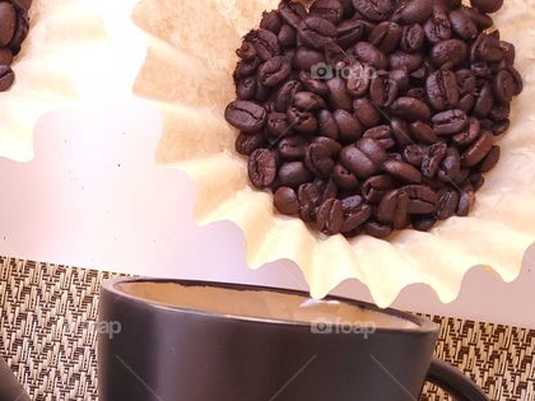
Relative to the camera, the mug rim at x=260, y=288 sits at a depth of four hundred sixty-eight millimetres.
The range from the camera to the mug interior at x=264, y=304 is four hundred eighty-seven millimetres.
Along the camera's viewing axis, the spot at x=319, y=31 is four hundred ninety-five millimetres out.
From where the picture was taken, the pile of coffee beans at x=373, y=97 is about four hundred eighty-nine millimetres away.
